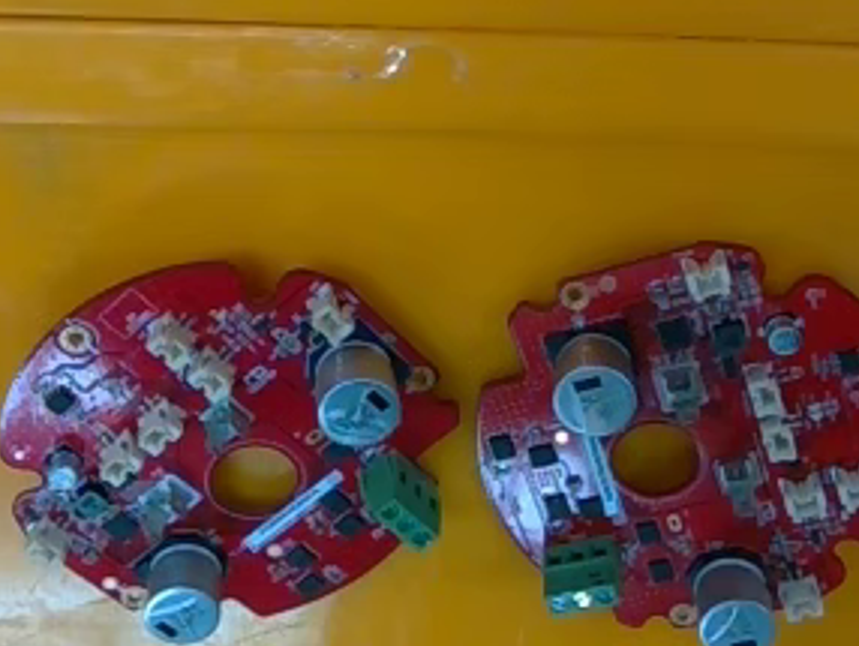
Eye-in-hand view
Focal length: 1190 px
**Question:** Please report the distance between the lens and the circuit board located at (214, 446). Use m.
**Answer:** 0.247

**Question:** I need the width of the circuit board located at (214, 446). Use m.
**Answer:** 0.096

